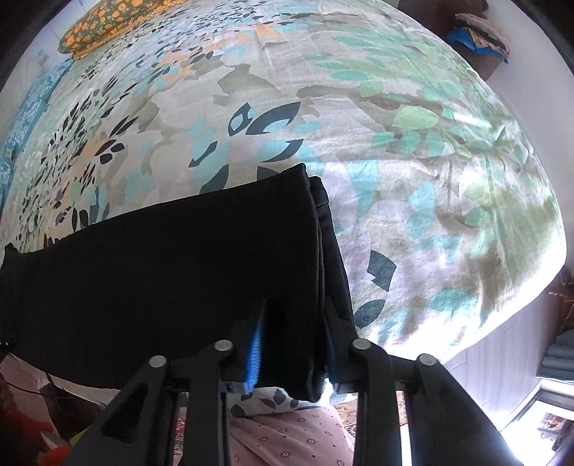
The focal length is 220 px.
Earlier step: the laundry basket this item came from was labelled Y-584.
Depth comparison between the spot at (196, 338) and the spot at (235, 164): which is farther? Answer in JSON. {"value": "spot at (235, 164)"}
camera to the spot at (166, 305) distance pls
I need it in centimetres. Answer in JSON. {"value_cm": 13.5}
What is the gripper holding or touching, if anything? The black fabric
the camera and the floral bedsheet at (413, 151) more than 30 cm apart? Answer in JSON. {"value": false}
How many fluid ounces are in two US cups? 16 fluid ounces
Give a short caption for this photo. Folding black cloth on a bed
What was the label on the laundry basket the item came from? Y-584
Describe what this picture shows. A dark gripper reaches toward a folded piece of black fabric lying on a bed with a leaf-patterned sheet.
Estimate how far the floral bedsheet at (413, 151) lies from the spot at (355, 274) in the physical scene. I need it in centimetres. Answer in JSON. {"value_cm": 12.2}
